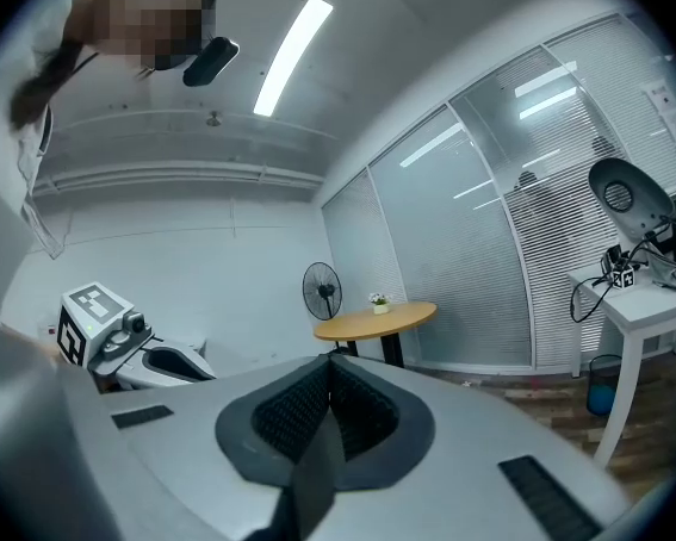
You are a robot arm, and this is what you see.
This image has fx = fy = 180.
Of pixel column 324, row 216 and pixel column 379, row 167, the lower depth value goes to pixel column 379, row 167.
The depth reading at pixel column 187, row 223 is 6.2 feet.
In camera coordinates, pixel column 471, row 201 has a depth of 4.1 feet.
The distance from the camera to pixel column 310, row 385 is 0.3 feet.
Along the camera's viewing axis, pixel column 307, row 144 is 8.7 feet out.
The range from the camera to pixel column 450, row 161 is 4.3 feet.
